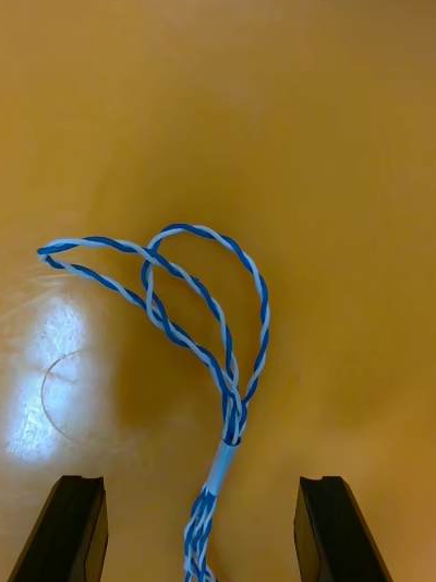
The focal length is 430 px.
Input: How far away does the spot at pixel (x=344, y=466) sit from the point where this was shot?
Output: approx. 12.7 cm
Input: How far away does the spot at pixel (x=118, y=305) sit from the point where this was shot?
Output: approx. 10.7 cm
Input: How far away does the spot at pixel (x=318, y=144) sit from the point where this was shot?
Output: approx. 9.5 cm
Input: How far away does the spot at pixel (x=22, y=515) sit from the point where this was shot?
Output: approx. 13.2 cm
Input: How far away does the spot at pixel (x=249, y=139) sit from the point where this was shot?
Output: approx. 9.4 cm
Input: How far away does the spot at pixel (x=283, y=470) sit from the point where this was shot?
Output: approx. 12.7 cm
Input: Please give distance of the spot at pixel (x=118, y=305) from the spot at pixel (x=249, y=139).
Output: approx. 5.0 cm
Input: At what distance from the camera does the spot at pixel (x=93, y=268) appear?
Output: approx. 10.3 cm
